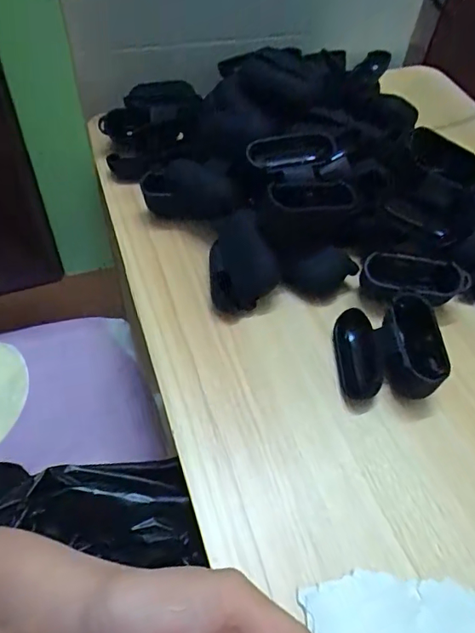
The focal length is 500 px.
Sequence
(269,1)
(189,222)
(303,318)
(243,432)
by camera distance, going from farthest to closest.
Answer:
(269,1)
(189,222)
(303,318)
(243,432)

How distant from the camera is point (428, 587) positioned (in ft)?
0.850

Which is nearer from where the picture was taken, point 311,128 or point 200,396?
point 200,396

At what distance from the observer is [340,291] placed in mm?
367

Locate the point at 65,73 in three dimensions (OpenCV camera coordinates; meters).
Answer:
(-0.164, -0.233, 0.483)

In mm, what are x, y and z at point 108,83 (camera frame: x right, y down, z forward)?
(-135, -243, 527)

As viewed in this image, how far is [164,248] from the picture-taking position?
0.389m

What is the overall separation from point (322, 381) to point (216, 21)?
0.367 meters

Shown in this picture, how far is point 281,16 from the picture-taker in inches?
19.71

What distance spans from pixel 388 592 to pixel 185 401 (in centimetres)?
15.6

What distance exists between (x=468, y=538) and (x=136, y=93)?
17.19 inches

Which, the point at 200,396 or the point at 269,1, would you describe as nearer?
the point at 200,396

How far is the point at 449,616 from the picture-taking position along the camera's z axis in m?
0.251

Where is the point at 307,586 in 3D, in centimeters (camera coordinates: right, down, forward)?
(3.6, 13.8, 25.8)

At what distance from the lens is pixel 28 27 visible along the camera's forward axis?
0.394 m

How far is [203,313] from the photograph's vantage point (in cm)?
35.5

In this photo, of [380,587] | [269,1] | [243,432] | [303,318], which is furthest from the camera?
[269,1]

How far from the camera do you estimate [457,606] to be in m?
0.254

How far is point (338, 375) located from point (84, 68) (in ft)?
1.256

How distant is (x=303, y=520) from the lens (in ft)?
0.929

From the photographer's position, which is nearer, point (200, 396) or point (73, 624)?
point (73, 624)

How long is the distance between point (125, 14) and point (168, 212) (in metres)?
0.173

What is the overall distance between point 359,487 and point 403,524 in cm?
3.0
